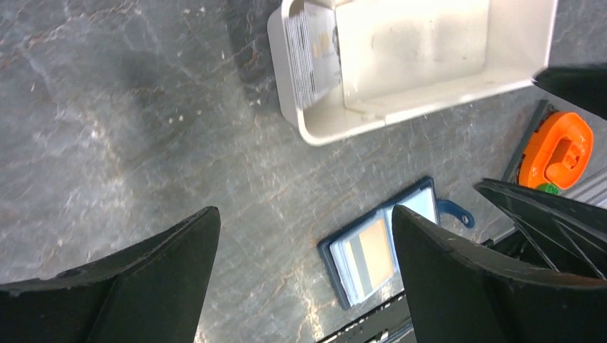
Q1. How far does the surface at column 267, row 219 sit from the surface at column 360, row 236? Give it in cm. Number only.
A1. 10.3

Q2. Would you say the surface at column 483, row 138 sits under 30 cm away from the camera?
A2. nope

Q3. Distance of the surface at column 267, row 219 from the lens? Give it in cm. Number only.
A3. 28.6

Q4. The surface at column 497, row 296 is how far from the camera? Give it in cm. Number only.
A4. 6.5

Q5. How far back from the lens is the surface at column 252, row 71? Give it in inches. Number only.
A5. 9.5

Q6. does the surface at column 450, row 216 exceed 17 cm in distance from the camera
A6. yep

